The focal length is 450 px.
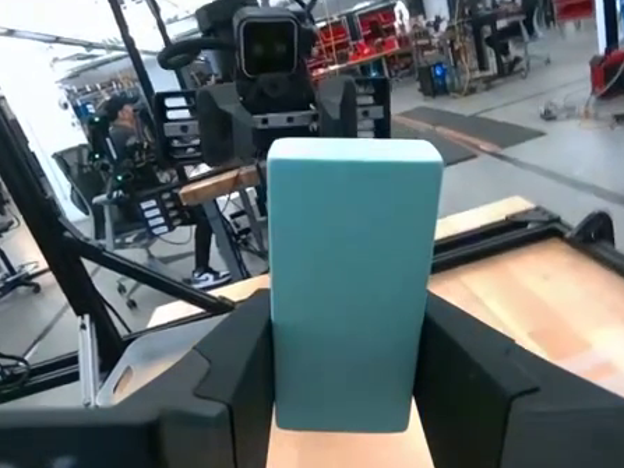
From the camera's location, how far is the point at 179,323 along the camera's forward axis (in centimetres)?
75.3

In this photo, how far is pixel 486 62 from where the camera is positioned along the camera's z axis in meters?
5.863

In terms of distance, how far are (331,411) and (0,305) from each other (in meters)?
4.540

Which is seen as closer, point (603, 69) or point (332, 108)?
point (332, 108)

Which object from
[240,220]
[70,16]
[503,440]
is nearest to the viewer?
[503,440]

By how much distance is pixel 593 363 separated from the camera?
45.7cm

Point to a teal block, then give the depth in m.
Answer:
[353,280], 0.087 m

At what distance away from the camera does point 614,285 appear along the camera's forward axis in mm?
552

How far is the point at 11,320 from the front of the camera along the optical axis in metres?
3.344

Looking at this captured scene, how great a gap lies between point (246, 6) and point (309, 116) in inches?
4.68

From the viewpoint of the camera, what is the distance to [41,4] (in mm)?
4420

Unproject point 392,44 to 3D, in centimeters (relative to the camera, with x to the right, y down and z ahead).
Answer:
(103.8, -244.8, 574.2)

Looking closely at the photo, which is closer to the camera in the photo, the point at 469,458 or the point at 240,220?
the point at 469,458

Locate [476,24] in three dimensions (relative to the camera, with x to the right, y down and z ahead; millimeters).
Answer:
(2099, -2677, 5698)

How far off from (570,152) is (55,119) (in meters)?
5.013

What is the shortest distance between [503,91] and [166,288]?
5867 millimetres

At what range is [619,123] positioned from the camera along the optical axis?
3.555 meters

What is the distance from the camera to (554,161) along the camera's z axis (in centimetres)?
322.9
